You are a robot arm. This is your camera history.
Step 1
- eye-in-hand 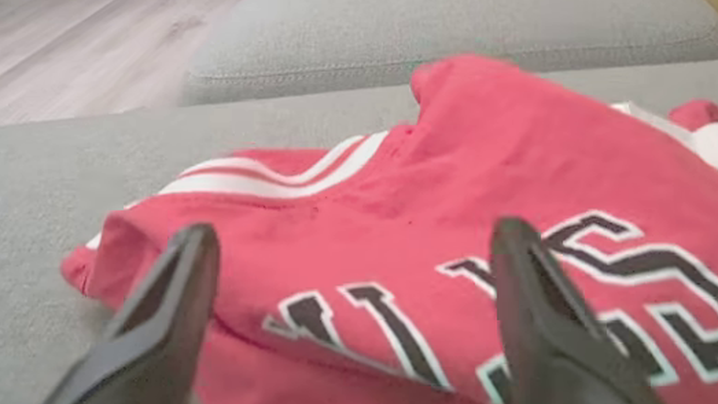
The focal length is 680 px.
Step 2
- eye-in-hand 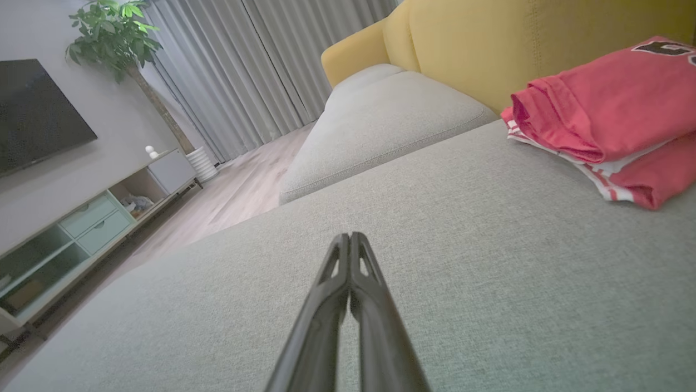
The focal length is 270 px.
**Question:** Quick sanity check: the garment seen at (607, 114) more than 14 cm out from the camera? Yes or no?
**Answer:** yes

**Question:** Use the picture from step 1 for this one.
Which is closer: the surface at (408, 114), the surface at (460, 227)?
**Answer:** Should be the surface at (460, 227).

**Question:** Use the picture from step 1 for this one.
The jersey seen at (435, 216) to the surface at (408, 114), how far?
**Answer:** Close to 18.5 cm.

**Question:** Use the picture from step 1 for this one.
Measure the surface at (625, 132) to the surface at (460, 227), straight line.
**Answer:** It's about 5.9 cm.

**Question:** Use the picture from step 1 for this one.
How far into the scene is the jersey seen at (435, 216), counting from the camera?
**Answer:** Around 22.2 cm.

